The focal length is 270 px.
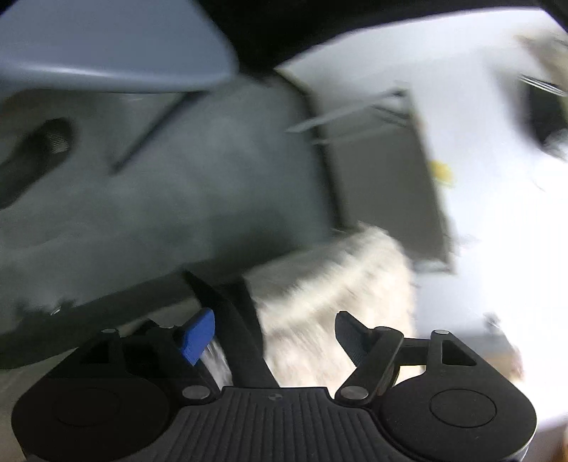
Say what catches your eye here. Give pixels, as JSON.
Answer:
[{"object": "garment", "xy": [241, 341]}]

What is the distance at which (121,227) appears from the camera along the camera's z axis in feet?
2.174

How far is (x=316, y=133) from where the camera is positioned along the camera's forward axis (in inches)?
70.19

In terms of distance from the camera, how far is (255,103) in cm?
132.7

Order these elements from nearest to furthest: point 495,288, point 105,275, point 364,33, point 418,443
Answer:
point 418,443 → point 105,275 → point 364,33 → point 495,288

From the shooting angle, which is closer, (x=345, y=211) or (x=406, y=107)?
(x=406, y=107)

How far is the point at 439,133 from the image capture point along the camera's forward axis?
1.328 metres

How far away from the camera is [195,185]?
0.917 meters

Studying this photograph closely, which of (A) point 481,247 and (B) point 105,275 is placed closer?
(B) point 105,275

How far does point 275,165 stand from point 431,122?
1072 mm

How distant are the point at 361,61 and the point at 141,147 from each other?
5.151ft

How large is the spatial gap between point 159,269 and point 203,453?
784mm

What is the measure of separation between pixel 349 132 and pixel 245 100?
777 millimetres

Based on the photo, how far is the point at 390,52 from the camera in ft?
3.980

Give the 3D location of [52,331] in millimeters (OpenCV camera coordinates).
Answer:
(-528, 181, 452)

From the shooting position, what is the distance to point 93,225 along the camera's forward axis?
1.928 feet

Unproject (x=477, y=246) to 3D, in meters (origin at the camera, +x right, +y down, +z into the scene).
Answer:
(1.269, -0.055, 1.316)

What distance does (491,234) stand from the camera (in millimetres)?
1253
